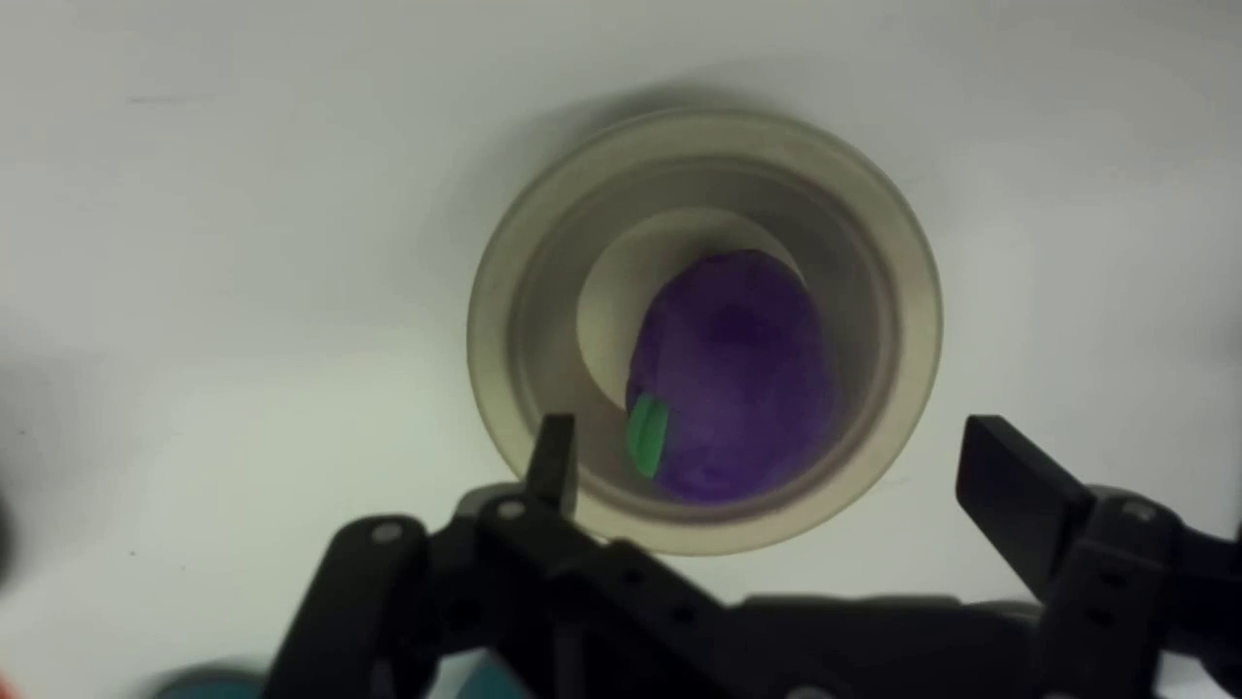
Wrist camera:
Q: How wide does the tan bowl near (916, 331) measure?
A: ~16.0 cm
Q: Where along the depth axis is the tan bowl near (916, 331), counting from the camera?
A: ~24.2 cm
